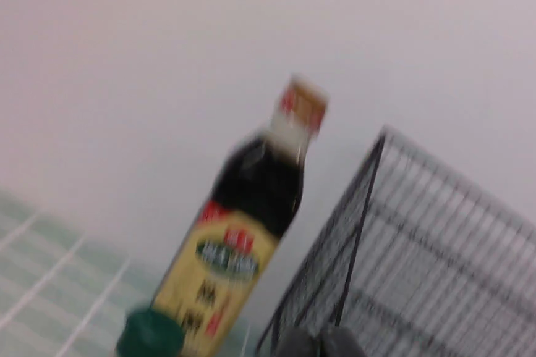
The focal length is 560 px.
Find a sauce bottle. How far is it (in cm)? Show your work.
Position in the image: (251, 205)
Edge pixels: (198, 216), (271, 255)
Span in pixels = √((271 - 198)² + (255 - 216)²) = 83 px
Actual span ≈ 5.2 cm
Distance = focal length · actual span / span in pixels = 560 · 5.2 / 83 = 35.1 cm
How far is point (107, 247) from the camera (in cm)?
51.4
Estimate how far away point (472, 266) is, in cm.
53.6
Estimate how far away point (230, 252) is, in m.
0.348
